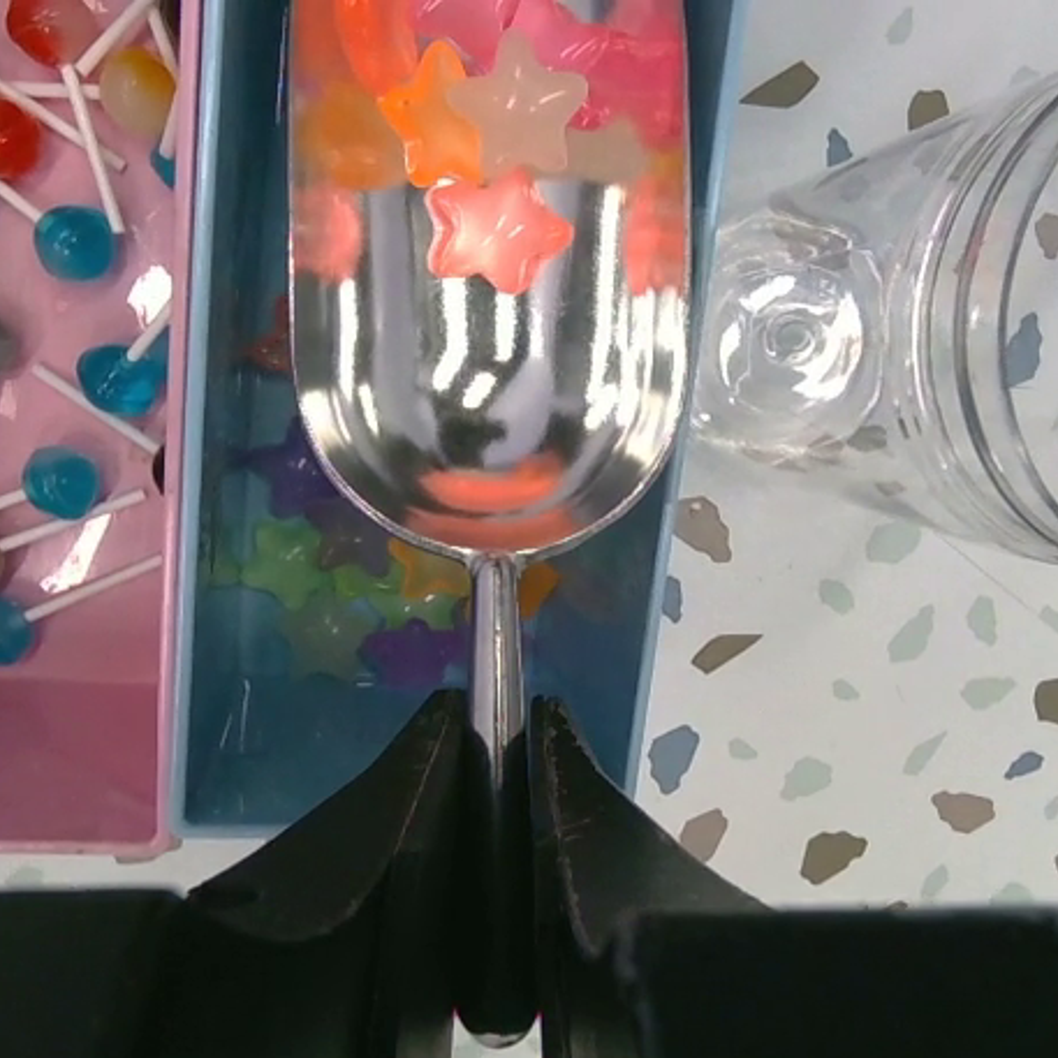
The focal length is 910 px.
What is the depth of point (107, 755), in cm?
15.9
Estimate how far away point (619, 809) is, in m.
0.100
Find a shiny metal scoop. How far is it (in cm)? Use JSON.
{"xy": [496, 422], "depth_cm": 12.8}
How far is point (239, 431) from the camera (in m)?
0.176
